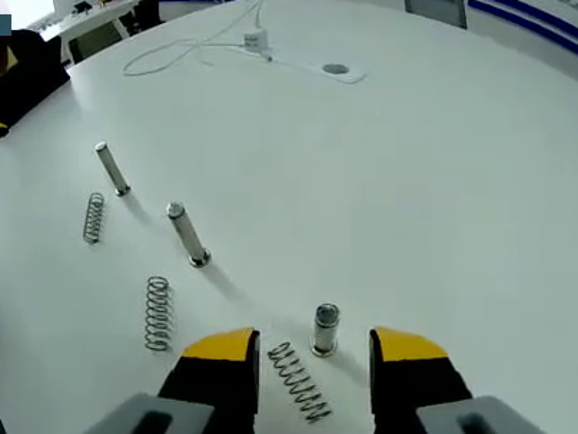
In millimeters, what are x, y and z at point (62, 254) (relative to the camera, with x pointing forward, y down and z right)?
(225, 40, -215)

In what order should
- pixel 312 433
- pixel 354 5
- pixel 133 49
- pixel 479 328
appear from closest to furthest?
pixel 312 433
pixel 479 328
pixel 133 49
pixel 354 5

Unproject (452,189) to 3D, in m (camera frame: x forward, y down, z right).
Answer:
(0.251, -0.023, 0.152)

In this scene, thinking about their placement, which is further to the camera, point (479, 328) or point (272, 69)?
point (272, 69)

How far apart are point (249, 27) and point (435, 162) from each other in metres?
0.566

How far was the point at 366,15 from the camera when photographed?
26.82 inches

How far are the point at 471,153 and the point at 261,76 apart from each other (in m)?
0.312

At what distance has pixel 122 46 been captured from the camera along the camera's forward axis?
639 millimetres

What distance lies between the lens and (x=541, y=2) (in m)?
0.928

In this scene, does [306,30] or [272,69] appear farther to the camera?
[306,30]

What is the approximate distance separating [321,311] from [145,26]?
2.836 meters

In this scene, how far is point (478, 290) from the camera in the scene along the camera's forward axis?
18.6cm

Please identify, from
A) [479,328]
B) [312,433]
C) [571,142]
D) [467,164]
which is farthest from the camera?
[571,142]

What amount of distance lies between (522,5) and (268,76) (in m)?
1.843

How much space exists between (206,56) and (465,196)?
0.493m

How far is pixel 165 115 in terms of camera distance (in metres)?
0.360

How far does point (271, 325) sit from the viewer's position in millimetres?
186

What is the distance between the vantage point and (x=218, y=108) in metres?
0.360

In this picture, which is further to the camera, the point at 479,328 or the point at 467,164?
the point at 467,164

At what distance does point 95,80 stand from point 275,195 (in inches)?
20.82

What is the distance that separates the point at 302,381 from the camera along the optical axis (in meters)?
0.161

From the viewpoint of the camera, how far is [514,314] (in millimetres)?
169

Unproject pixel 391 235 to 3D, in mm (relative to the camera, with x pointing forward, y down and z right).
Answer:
(224, 15, 79)
